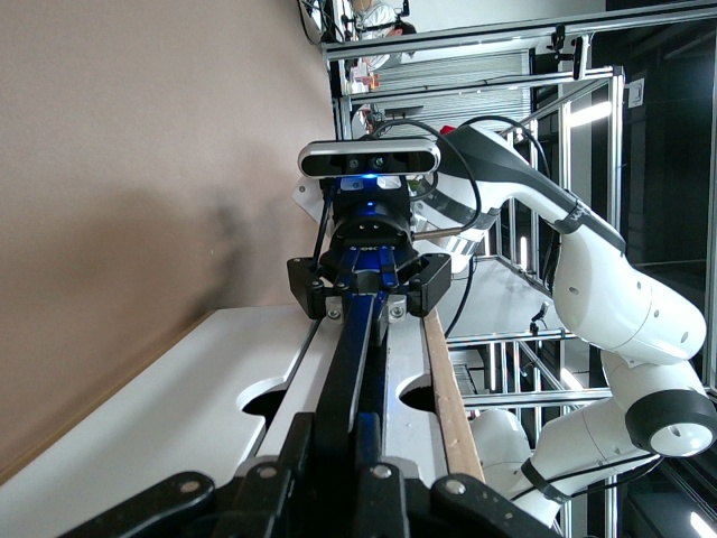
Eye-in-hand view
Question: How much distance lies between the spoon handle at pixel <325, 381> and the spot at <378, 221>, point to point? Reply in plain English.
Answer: I can't spot any spoon handle.

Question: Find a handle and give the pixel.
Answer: <356, 359>

